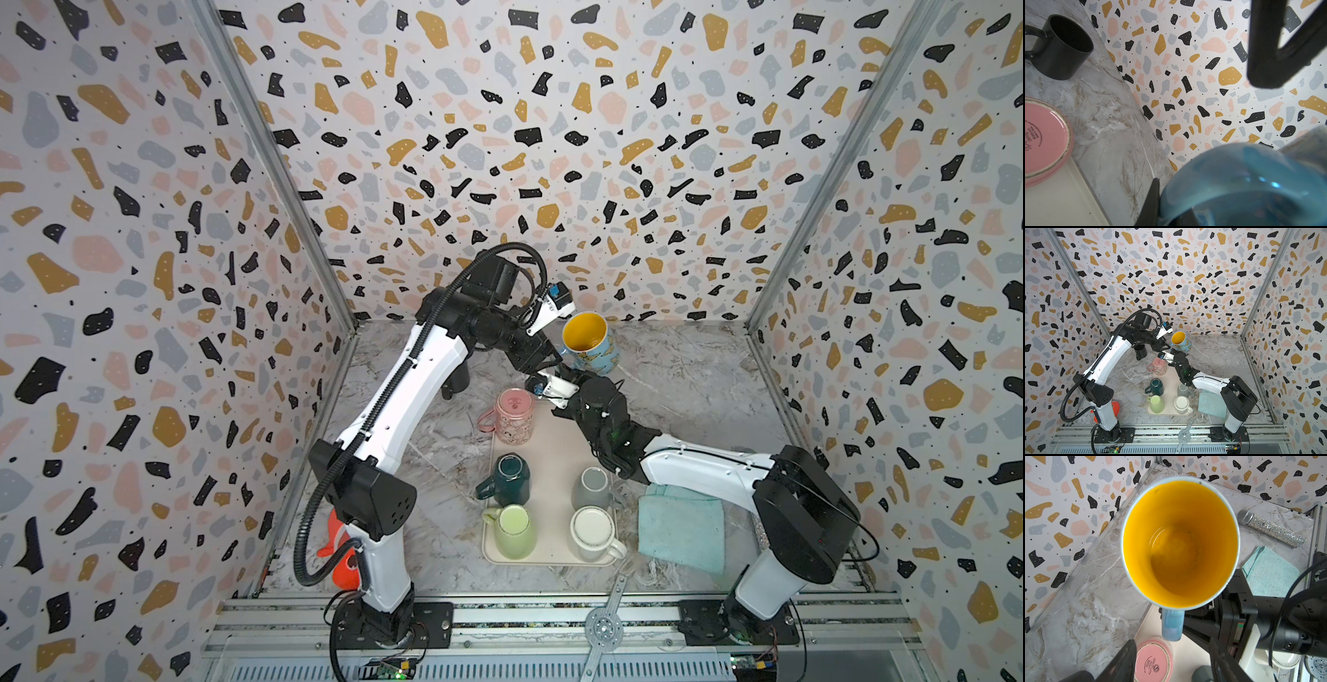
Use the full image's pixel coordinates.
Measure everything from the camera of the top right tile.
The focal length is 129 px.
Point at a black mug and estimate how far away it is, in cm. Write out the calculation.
Position in the image: (1064, 47)
Edge pixels: (1033, 66), (1064, 17)
Apparent span = √((1064 - 1033)² + (66 - 17)²) = 58 px
Real span ≈ 11.3 cm
Distance from the camera = focal length × real span / apparent span = 129 × 11.3 / 58 = 25.1 cm
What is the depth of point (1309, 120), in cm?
37.0
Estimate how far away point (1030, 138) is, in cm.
12.6
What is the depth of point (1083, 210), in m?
0.225
